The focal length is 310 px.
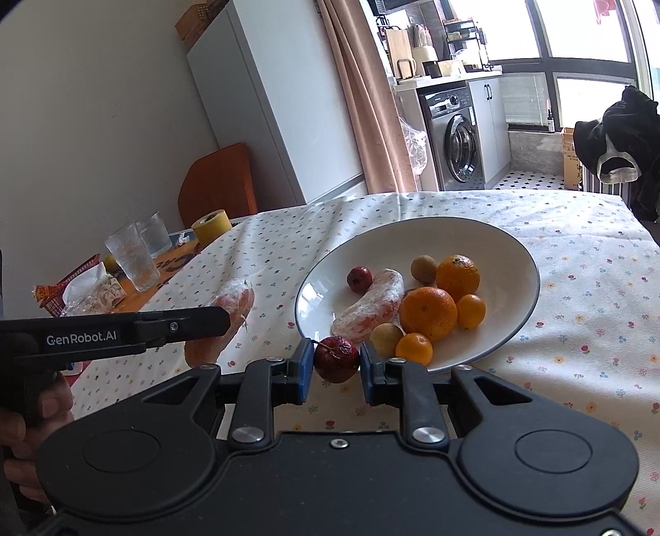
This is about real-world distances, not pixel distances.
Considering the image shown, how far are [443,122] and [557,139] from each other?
1.345 meters

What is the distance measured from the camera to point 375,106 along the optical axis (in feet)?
3.774

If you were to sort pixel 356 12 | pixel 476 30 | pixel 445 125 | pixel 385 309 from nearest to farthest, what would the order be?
pixel 385 309
pixel 356 12
pixel 445 125
pixel 476 30

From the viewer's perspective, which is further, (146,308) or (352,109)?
(352,109)

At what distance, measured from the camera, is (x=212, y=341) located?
17.5cm

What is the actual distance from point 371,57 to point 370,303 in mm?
1236

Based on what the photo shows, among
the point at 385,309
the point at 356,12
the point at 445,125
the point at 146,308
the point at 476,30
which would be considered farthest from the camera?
the point at 476,30

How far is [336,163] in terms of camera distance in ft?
3.860

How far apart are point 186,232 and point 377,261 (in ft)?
1.918

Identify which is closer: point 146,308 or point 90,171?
point 146,308

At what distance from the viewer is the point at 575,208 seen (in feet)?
1.066

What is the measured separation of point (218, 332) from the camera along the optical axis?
0.158m

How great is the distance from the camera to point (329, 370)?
0.128 m

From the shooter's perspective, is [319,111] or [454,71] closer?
[319,111]

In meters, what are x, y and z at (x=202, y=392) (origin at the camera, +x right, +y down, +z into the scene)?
(-0.036, 0.032, 0.072)

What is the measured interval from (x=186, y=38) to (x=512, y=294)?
1601 millimetres

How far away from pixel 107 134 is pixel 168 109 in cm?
31.8

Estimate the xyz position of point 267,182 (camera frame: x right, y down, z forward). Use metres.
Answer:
(-0.289, -0.363, 1.189)

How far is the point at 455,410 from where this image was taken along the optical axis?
0.077 m

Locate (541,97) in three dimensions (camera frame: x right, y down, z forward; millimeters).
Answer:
(1742, -1508, 1891)

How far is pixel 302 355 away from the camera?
112mm

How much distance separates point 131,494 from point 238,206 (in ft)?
3.898

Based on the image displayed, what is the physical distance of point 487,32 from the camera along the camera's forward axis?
1.828 m
